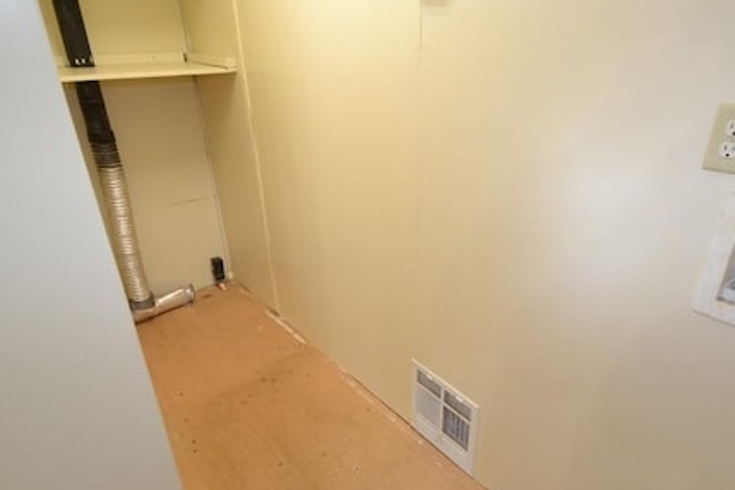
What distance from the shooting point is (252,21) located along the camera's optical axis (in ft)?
7.09

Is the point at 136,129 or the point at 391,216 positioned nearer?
the point at 391,216

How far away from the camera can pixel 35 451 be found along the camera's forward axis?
1069mm

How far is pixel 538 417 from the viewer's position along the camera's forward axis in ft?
4.55

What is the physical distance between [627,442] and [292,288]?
5.88 feet

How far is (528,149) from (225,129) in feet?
6.38

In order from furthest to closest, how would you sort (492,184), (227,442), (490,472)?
(227,442) → (490,472) → (492,184)

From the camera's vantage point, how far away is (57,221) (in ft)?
3.09

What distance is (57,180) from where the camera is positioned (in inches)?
36.3

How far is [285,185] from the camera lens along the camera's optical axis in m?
2.32

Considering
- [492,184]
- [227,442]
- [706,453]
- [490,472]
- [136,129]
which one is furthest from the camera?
[136,129]

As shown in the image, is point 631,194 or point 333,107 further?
point 333,107

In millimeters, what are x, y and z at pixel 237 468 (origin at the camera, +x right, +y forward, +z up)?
(-493, 1849, -863)

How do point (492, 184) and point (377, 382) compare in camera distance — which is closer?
point (492, 184)

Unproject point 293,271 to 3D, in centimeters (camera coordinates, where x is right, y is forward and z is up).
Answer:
(-37, 250, -14)

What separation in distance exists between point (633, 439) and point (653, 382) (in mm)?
186

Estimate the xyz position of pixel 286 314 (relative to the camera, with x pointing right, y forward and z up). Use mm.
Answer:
(-442, 2737, -398)

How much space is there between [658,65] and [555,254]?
477 millimetres

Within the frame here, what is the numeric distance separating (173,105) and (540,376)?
7.92 feet

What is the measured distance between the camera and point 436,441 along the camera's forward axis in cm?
186

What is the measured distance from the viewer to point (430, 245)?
1598 mm

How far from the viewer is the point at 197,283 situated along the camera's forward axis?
3.17m

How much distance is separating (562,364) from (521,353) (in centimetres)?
14
